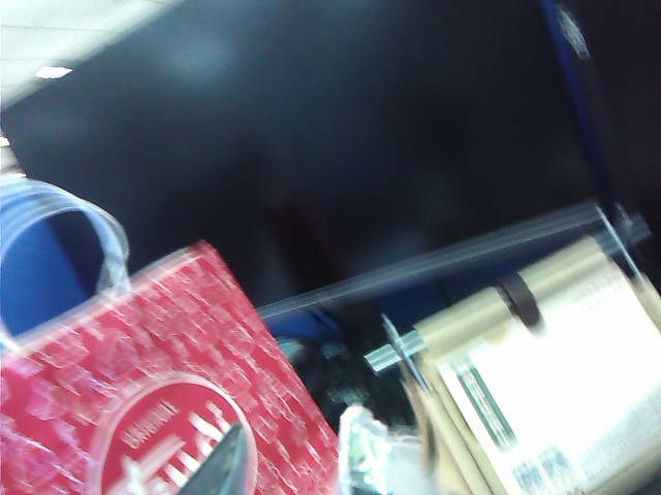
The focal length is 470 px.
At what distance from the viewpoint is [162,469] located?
34.9 cm

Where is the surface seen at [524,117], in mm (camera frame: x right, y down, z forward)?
(173, -119, 436)

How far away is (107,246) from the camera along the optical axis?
59.4 cm

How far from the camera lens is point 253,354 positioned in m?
0.406

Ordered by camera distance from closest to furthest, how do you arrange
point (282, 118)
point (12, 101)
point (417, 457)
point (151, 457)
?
point (151, 457)
point (417, 457)
point (282, 118)
point (12, 101)

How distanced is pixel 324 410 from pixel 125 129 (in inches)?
15.42

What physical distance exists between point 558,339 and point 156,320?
0.308 m

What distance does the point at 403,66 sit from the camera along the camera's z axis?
1.468 ft

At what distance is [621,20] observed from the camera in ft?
1.229

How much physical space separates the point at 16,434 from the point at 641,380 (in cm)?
43.8

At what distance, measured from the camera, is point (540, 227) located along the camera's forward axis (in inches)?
18.21

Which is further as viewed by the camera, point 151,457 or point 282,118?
point 282,118

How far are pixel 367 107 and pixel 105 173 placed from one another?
1.061ft

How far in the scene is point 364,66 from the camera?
0.456m

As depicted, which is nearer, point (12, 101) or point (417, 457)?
point (417, 457)

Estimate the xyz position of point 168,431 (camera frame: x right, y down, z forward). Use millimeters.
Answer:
(-126, 140, 356)

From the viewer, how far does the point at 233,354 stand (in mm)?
396

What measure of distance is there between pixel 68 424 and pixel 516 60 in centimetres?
46.1

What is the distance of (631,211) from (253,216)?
1.226ft

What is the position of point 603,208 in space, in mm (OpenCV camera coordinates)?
(251, -35, 443)

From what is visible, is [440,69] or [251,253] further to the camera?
[251,253]

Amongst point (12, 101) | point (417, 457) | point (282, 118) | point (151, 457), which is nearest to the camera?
point (151, 457)

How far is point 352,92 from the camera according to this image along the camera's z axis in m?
0.466
